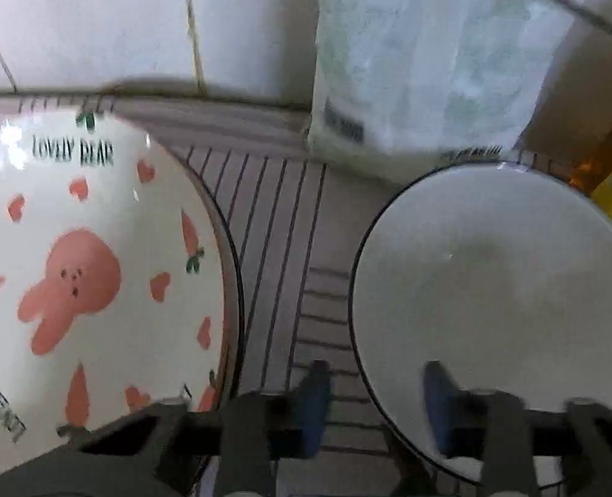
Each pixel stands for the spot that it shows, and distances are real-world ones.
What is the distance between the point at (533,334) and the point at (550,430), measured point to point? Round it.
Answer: It's about 9cm.
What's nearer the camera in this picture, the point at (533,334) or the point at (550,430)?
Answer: Pretty sure it's the point at (550,430).
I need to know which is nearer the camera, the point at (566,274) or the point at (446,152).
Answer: It looks like the point at (566,274) is nearer.
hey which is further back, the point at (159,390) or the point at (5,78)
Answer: The point at (5,78) is further.
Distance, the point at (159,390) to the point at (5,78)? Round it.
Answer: I'd say 25cm.
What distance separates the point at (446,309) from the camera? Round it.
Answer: It's 16cm away.
